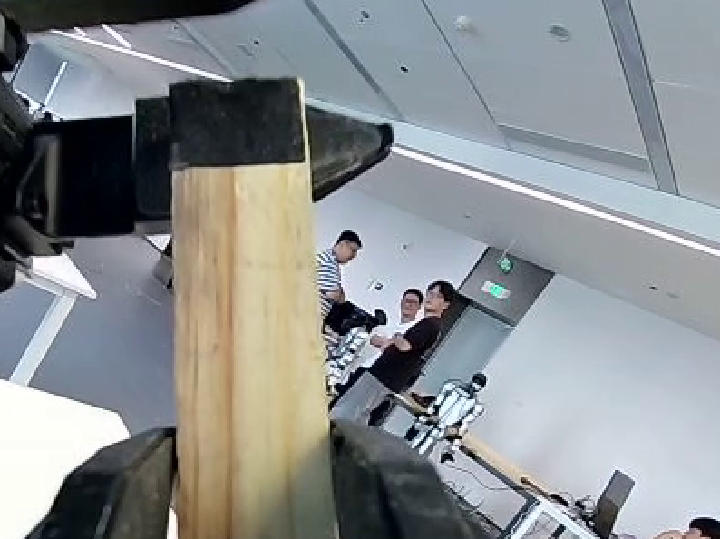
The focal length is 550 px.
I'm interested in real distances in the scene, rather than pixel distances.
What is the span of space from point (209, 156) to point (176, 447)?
58mm

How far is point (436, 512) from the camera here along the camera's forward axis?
0.214 feet

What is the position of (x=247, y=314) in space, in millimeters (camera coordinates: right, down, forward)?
(-20, 8, 99)

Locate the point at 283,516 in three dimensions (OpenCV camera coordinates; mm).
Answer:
(-12, 41, 86)

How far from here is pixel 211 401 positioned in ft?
0.300

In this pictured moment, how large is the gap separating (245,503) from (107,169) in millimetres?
98

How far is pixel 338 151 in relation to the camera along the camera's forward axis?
0.153 meters

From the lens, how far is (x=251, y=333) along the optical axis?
0.321 ft

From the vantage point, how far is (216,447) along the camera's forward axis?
0.088m

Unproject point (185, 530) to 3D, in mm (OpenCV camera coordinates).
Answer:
(-28, 43, 82)

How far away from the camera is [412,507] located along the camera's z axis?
0.215 feet

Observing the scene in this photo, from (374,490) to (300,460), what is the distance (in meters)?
0.021

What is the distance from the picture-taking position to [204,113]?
0.389 feet

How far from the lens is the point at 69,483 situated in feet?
0.214

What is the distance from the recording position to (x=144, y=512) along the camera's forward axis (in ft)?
0.235
